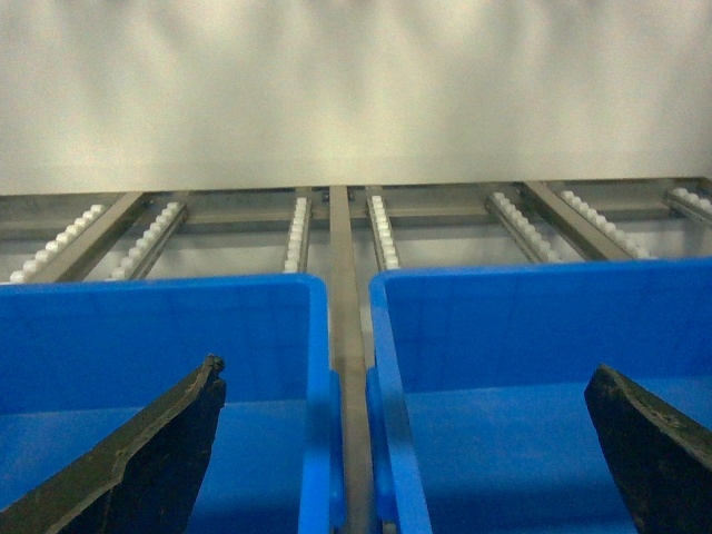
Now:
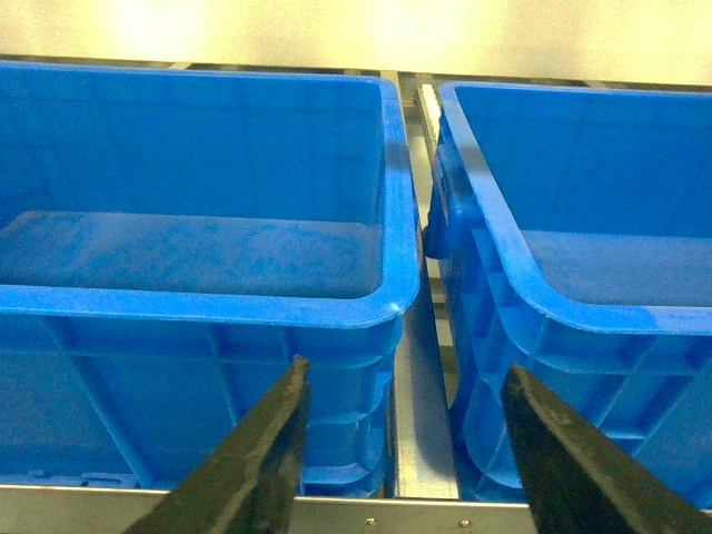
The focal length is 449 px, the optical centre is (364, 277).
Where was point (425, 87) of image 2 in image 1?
[375, 199]
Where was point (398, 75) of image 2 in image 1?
[348, 189]
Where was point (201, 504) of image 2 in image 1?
on the gripper
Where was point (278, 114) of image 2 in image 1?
[211, 315]
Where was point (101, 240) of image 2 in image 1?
[29, 451]
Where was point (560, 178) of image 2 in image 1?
[501, 343]
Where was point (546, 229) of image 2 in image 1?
[496, 386]
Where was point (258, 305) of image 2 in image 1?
out of view
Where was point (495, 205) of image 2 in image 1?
[415, 512]
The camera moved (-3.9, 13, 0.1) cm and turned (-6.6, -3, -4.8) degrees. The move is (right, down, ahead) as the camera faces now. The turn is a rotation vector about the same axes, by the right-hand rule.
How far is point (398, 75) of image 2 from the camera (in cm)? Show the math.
Match in image 1: (348, 189)
Lens distortion: small
Corrected for the turn = (348, 189) rotated by (6.6, 3, 4.8) degrees = (381, 134)
Disparity in y = 134 − 75 = 59 px
Pixels from centre = 134 − 277 = -143 px
Depth = (focal length × move down − pixels from centre × move ahead) ÷ disparity = (449 × 13 − (-143) × 0.1) ÷ 59 = (5837 − (-14.3)) ÷ 59 = 5851.3 ÷ 59 = 99.2 cm
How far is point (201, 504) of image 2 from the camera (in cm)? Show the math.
Match in image 1: it moves with the camera, so can't triangulate
Estimated depth ≈ 6.1 cm
